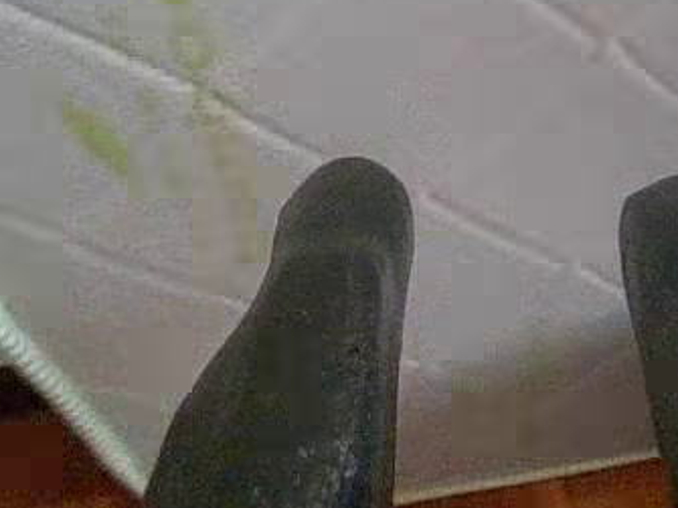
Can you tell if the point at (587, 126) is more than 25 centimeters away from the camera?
yes
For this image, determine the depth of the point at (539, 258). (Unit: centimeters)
Close to 42.8 centimeters.
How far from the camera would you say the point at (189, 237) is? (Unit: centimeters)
The camera is 38.4 centimeters from the point at (189, 237).
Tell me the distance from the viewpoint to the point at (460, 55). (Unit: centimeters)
The depth is 31.1 centimeters.
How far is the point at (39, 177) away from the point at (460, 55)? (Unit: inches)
~6.9 inches
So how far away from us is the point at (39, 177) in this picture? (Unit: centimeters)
The depth is 34.5 centimeters.
